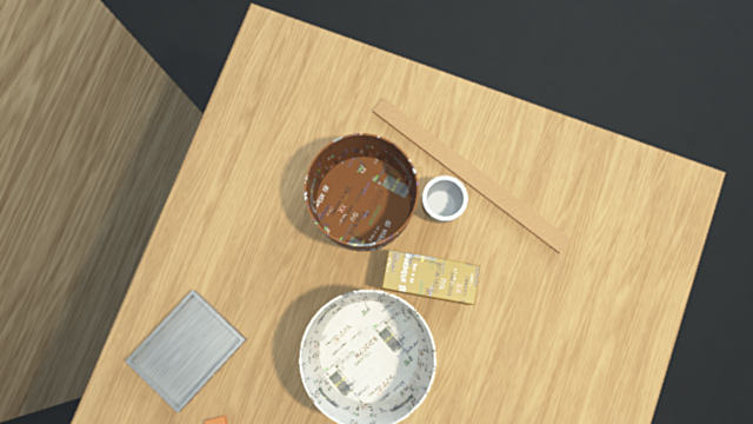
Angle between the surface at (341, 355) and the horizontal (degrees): 0°
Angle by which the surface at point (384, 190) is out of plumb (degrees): 90°
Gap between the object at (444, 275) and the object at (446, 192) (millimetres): 40mm
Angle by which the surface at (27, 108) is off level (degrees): 90°
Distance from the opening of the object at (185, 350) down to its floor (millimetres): 11mm
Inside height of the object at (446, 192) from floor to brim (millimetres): 47mm
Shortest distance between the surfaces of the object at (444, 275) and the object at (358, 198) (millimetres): 6mm
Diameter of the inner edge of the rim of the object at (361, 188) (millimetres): 108mm
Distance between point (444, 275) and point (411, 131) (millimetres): 173mm
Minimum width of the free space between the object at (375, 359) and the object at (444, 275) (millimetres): 5mm
